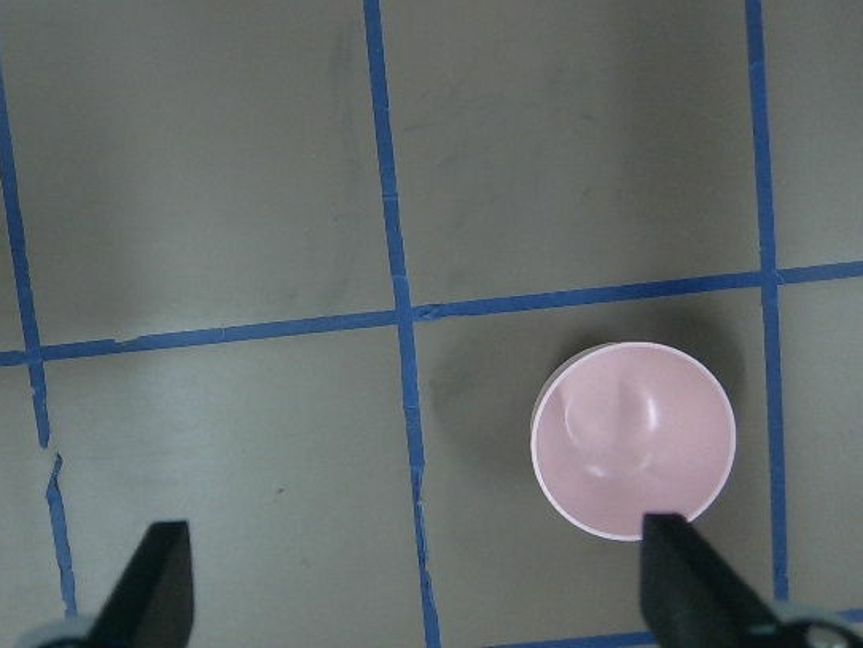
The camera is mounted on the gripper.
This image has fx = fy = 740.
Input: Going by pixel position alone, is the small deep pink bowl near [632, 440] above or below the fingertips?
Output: above
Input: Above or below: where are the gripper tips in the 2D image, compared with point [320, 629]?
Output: above
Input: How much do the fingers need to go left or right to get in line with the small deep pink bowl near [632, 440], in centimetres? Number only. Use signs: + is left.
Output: -16.4
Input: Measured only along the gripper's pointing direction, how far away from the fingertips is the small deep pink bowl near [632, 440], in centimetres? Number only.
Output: 31.1
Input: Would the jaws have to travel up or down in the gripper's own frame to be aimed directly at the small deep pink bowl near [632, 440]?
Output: down
